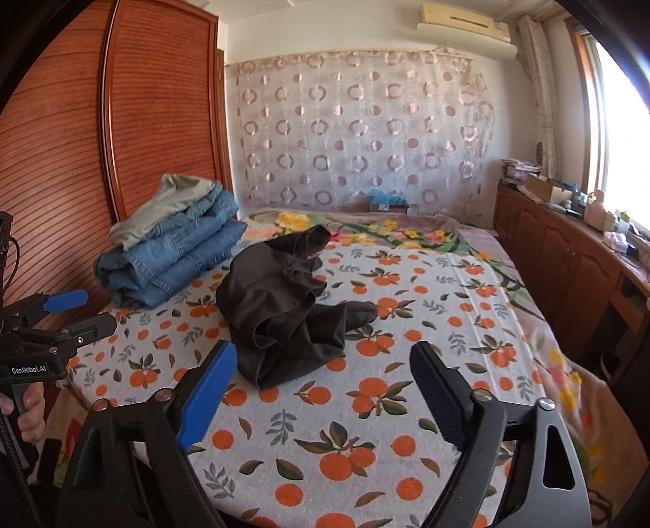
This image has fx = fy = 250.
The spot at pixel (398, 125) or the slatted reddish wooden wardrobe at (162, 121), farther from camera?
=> the spot at pixel (398, 125)
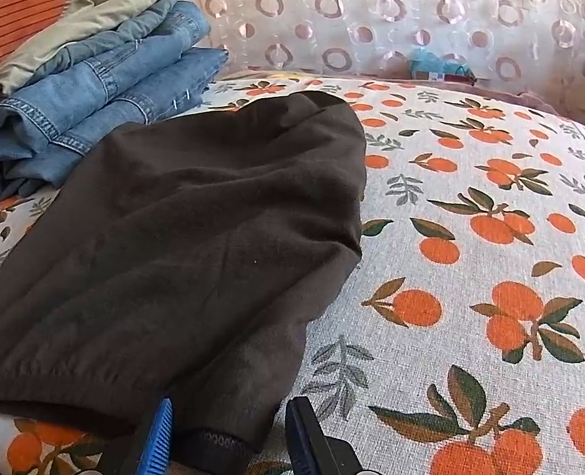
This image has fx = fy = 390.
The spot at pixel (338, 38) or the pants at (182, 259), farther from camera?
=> the spot at pixel (338, 38)
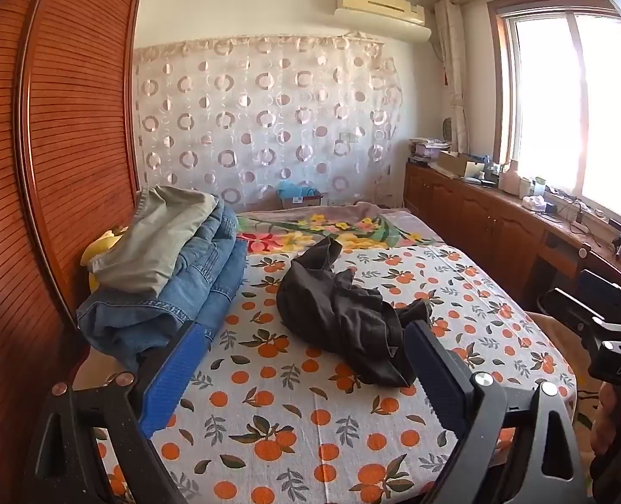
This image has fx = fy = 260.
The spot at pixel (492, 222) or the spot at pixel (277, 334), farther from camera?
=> the spot at pixel (492, 222)
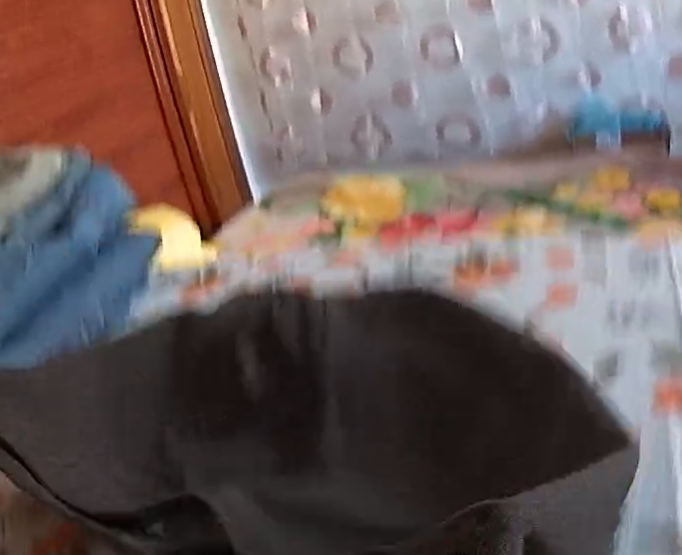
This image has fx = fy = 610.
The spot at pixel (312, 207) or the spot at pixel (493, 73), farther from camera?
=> the spot at pixel (493, 73)
